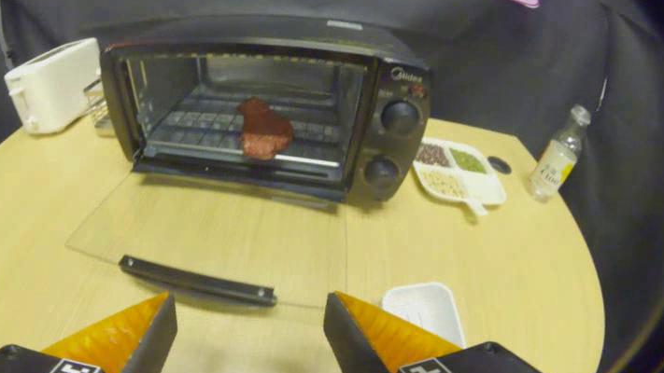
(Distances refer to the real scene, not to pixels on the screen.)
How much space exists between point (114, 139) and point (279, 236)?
0.363 m

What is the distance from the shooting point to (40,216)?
246 mm

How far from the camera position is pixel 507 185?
49.0 centimetres

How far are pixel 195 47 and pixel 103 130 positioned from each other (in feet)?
1.012

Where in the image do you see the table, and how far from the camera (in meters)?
(1,253), 0.180 meters

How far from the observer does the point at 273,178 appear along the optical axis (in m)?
0.349

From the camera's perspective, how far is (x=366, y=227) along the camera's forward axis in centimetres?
34.8

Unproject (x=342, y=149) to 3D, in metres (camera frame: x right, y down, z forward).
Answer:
(0.013, -0.050, 0.358)

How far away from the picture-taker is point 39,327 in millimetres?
143

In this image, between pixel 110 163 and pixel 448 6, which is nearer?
pixel 110 163

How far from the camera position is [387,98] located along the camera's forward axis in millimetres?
268

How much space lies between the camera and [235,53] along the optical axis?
242 mm

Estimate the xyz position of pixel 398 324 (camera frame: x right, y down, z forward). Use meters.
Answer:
(0.033, 0.067, 0.116)

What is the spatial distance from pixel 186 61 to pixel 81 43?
0.294 metres

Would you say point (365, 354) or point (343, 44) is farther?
point (343, 44)

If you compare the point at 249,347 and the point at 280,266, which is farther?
the point at 280,266

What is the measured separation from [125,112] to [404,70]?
0.998ft

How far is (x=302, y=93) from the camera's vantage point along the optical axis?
495 mm
